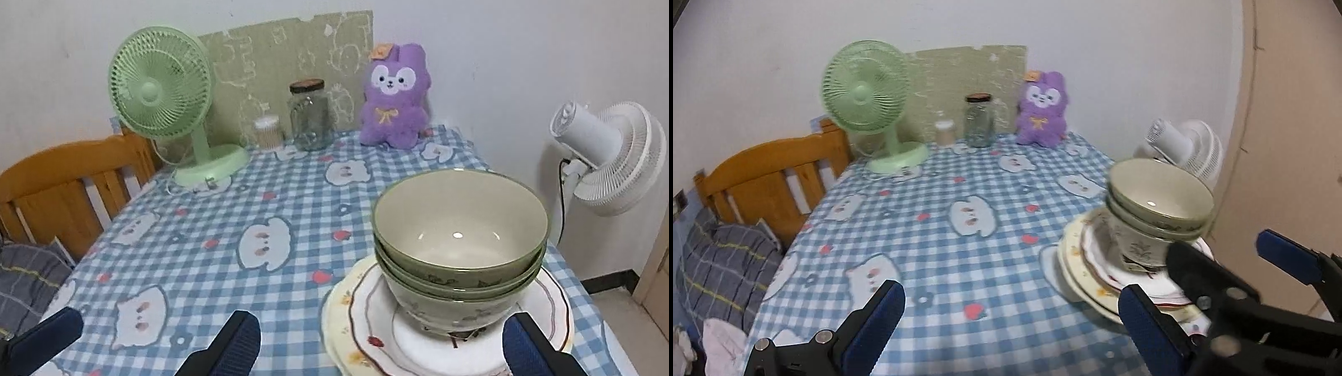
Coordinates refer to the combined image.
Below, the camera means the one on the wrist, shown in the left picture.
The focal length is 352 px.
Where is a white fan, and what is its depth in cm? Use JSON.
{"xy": [611, 156], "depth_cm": 64.6}
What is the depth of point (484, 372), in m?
0.239
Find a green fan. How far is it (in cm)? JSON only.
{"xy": [168, 99], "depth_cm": 48.4}
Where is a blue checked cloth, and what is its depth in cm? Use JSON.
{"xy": [247, 275], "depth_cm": 39.0}
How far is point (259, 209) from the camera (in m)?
0.519
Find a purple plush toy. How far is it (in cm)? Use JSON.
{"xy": [393, 99], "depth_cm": 64.8}
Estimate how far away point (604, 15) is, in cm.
65.7
